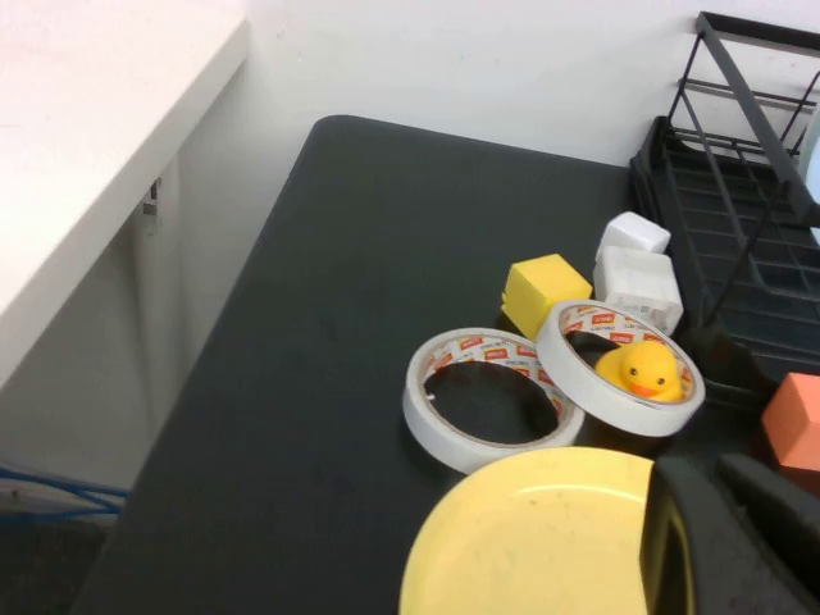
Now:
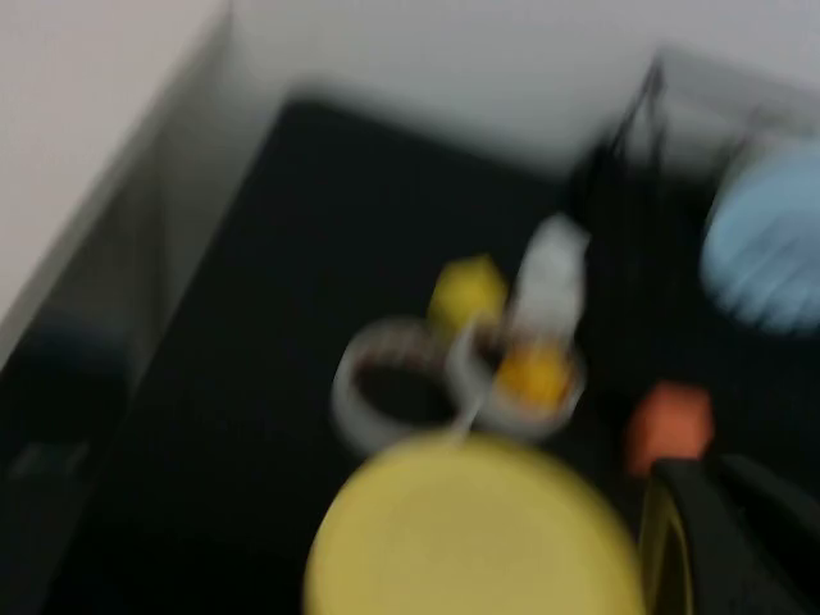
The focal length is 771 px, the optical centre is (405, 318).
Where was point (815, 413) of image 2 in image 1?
out of view
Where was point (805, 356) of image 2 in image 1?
out of view
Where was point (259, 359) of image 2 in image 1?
[311, 383]
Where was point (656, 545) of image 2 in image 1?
on the gripper
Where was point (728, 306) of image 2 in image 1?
out of view
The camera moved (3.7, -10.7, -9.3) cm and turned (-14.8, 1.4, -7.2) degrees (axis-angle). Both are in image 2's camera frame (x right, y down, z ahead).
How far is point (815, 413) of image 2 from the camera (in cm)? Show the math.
Same point in image 1: out of view, so can't triangulate
Depth by eye ≈ 56.8 cm
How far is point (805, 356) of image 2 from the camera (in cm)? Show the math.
Same point in image 1: out of view, so can't triangulate
Depth by eye ≈ 59.9 cm
